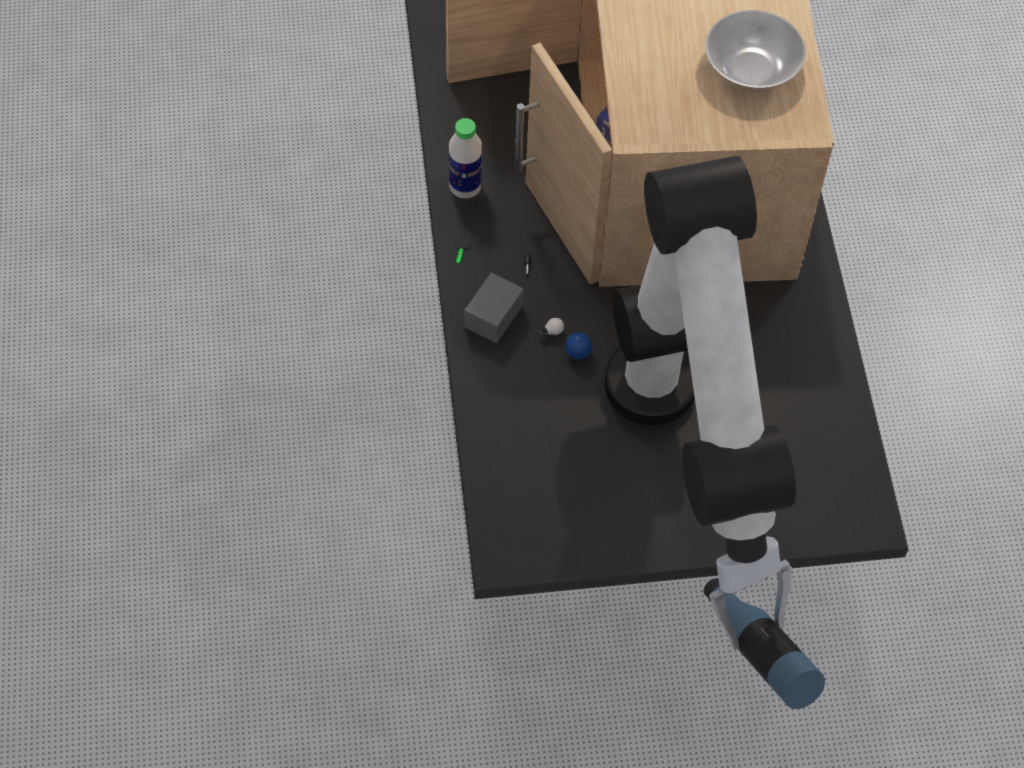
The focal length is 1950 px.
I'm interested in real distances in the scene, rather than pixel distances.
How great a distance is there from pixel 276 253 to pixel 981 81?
150.7cm

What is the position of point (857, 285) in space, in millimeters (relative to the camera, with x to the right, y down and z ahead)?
(672, -192, 3787)

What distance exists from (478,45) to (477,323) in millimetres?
491

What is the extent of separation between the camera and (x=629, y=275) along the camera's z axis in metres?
2.938

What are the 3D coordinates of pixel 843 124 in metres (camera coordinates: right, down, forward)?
(0.679, -0.532, 3.989)

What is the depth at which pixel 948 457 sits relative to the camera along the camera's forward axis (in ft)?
11.797

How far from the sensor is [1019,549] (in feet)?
11.490

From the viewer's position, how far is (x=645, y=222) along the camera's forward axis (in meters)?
2.821

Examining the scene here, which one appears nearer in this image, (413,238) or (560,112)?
(560,112)

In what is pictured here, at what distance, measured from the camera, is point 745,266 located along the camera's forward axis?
9.629 ft

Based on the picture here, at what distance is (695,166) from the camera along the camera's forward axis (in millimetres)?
2359

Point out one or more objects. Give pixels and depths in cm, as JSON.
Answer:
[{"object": "bowl", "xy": [755, 50], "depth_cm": 277.2}, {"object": "bottle", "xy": [772, 652], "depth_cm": 246.6}]

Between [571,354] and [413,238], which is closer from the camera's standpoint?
[571,354]

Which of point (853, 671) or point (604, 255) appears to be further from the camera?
point (853, 671)

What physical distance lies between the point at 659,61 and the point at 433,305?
1.087 metres

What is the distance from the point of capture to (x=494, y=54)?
311.8 cm

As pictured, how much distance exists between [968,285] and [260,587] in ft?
4.875

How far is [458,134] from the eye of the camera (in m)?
2.923
